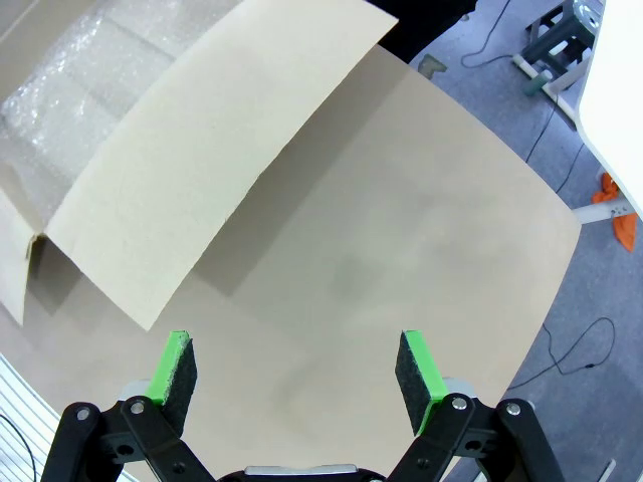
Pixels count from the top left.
Q1. How far is the spot at pixel [46, 210] from where the picture was taken in cm? Leave out the unit.
A1. 32.3

Q2. From the camera, how far is the spot at pixel [412, 367] in cm? Leave out the unit.
A2. 11.3

Q3. Depth ordering question: the spot at pixel [593, 206] in front of the spot at pixel [235, 172] relative to the camera?
A3. no

Q4. What depth does the camera see the spot at pixel [143, 421] at in cm? Leave out the unit.
A4. 7.7

Q5. What distance separates the spot at pixel [501, 47] from the camera in cm? Leave out the unit.
A5. 144.4

Q6. Compute the depth of the spot at pixel [610, 417] in camera coordinates. (Unit: cm) Leave out the unit.
A6. 136.3

